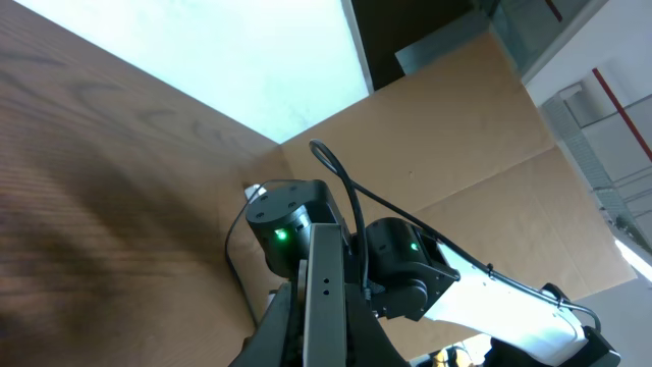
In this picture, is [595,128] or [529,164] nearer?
[529,164]

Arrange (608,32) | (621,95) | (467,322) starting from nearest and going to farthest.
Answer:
(467,322) < (608,32) < (621,95)

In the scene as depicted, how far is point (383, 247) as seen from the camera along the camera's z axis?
286 mm

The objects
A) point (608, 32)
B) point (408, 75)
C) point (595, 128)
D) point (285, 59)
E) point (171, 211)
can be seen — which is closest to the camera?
point (171, 211)

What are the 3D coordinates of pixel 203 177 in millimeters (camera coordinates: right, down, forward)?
(-223, -11, 587)

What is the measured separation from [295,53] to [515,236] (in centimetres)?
75.2

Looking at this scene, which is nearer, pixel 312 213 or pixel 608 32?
pixel 312 213

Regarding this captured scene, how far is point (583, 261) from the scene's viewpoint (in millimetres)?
859

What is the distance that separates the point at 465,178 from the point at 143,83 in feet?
2.73

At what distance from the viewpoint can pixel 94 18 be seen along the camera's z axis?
0.44m

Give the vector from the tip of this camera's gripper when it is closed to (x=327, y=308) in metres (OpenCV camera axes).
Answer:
(0.001, -0.006, -0.020)

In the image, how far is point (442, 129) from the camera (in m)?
1.00

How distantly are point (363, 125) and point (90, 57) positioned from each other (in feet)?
2.50

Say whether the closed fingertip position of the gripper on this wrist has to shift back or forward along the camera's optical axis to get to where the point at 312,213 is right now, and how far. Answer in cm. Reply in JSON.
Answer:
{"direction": "forward", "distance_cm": 16.4}

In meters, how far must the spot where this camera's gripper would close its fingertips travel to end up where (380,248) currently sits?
0.20

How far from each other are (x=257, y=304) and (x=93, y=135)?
0.35m

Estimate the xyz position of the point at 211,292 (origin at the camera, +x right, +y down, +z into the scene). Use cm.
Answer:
(-16.6, 15.2, 46.6)

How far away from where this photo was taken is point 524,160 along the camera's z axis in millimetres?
924

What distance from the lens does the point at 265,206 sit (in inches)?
10.85

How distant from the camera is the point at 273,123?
1004 mm

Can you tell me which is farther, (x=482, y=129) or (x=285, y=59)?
(x=482, y=129)

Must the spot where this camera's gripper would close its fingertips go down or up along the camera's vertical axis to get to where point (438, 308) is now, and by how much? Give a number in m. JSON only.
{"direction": "down", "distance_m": 0.075}

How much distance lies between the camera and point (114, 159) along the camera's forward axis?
40.6cm

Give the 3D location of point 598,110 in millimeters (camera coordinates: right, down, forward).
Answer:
(2060, -561, 2503)

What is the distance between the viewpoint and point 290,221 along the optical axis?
0.25 m

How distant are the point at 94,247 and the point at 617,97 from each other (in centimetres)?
319.1

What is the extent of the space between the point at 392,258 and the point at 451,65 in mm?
911
